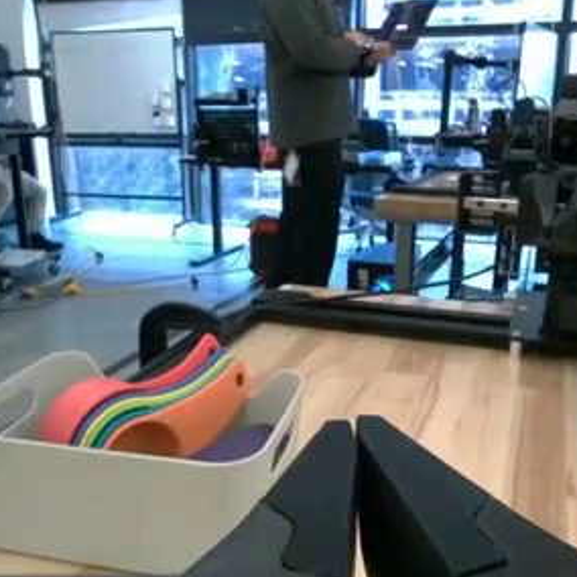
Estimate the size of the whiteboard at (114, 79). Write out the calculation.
Actual size ≈ 77.9 cm
Endpoints: (113, 32), (116, 135)
Size in pixels = √((116 − 113)² + (135 − 32)²) = 103 px
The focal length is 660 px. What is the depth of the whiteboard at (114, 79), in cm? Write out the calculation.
Depth = focal length × actual size ÷ size in pixels = 660 × 77.9 ÷ 103 = 499.2 cm
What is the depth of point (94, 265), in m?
4.89
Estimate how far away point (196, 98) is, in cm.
489.4
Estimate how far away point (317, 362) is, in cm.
69.9
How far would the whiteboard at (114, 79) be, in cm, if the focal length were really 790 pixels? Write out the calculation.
Depth = focal length × actual size ÷ size in pixels = 790 × 77.9 ÷ 103 = 597.5 cm
